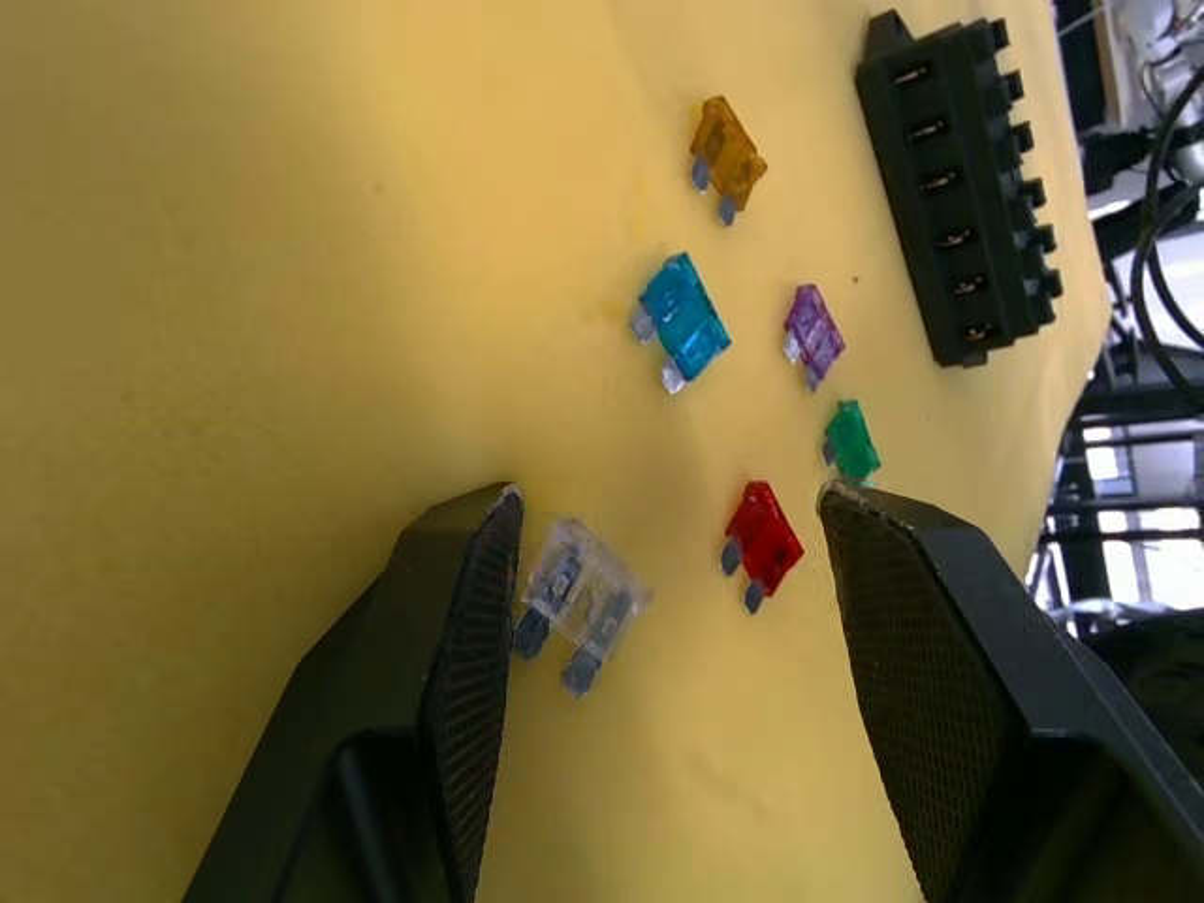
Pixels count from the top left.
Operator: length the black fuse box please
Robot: 9.2 cm
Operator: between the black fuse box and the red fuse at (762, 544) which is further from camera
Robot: The black fuse box
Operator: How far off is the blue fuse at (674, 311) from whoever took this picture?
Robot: 12.3 cm
